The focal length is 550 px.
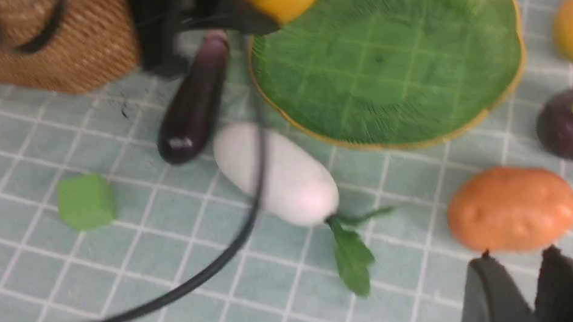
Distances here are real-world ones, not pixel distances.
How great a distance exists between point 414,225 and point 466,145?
90 millimetres

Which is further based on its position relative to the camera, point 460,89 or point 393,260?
point 460,89

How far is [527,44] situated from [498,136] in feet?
0.36

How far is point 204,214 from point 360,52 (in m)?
0.22

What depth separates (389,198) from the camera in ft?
1.53

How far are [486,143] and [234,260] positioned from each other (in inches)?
9.48

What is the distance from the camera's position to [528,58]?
1.704 ft

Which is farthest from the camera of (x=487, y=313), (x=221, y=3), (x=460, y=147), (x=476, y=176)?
(x=460, y=147)

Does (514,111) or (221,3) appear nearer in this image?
(221,3)

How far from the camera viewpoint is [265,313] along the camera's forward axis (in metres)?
0.43

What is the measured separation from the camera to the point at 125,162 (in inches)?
20.21

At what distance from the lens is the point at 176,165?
0.50 meters

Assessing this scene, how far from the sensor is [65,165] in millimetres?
520

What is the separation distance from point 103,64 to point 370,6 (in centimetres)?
27.0

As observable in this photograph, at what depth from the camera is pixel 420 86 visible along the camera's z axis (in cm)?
51.8

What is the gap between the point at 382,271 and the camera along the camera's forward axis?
43.9cm

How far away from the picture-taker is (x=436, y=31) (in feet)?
1.78

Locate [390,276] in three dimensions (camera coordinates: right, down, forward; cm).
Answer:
(8.3, 9.2, 43.6)

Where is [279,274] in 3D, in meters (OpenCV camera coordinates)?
(-0.006, 0.092, 0.447)

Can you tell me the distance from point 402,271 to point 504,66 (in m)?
0.20

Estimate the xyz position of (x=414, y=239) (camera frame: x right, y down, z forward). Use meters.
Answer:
(0.105, 0.064, 0.448)

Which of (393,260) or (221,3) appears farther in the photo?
(393,260)

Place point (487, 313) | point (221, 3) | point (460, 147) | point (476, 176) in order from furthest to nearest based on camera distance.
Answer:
1. point (460, 147)
2. point (476, 176)
3. point (221, 3)
4. point (487, 313)
